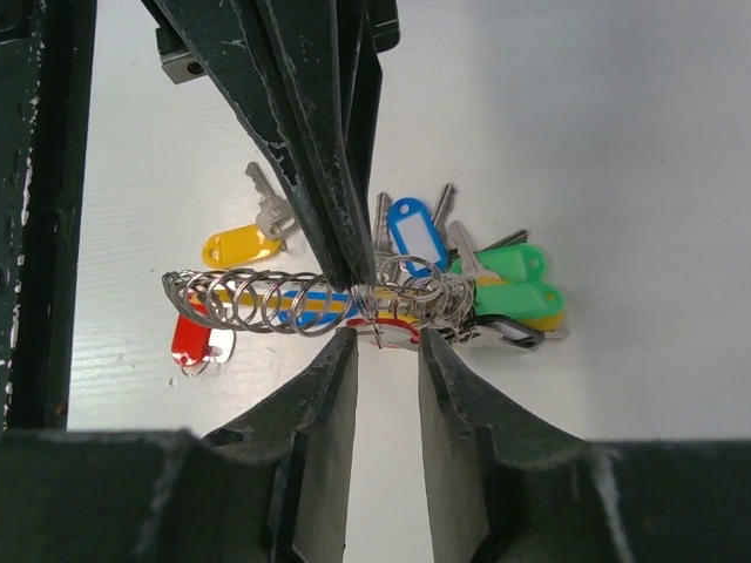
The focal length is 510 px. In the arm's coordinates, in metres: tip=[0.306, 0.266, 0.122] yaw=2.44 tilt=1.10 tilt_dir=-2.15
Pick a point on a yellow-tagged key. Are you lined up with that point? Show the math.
Yellow-tagged key: pixel (234, 246)
Spot straight below the gripper: (439, 356)
Error right in the picture ~ -0.116 m
Error up in the picture ~ 0.063 m
Picture right, in the arm's axes = (cos(yaw), sin(yaw)) = (cos(2.44), sin(2.44)) = (-0.764, 0.645)
Picture up, in the arm's axes = (-sin(yaw), cos(yaw)) = (-0.645, -0.764)
Move = error right * picture right + error up * picture up = -0.116 * (-0.764, 0.645) + 0.063 * (-0.645, -0.764) = (0.048, -0.123) m
New position = tip + move = (0.306, 0.266) + (0.048, -0.123) = (0.354, 0.143) m
Length of the move = sqrt(0.048**2 + (-0.123)**2) = 0.132 m
Lined up (within 0.02 m)? 0.132 >= 0.02, so no
